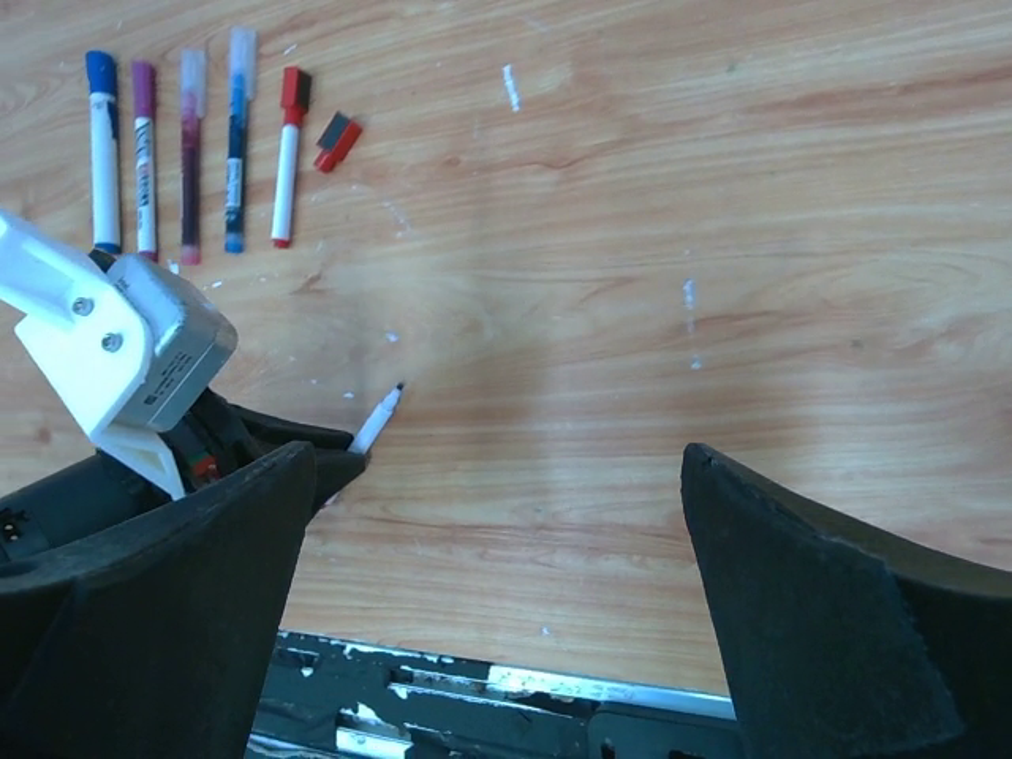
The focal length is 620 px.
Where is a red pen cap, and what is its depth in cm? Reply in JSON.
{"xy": [296, 83], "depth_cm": 35.6}
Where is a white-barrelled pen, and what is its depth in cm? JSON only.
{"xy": [381, 415], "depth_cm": 33.6}
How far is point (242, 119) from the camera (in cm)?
38.2
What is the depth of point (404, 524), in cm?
33.2
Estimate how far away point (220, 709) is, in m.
0.101
